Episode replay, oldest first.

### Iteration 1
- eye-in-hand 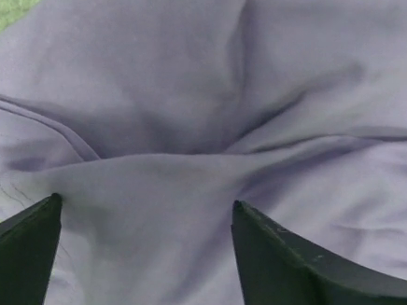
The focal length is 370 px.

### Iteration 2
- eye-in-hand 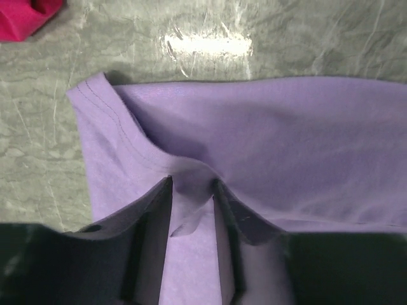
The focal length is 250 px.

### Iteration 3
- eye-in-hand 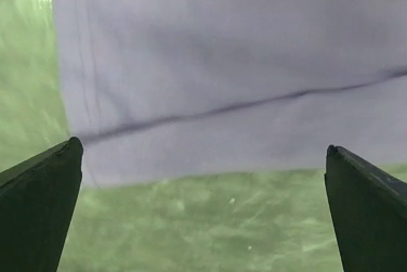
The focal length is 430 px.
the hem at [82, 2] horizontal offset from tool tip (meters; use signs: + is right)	-0.066
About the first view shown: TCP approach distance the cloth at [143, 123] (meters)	0.042
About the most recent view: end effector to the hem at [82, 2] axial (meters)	0.097
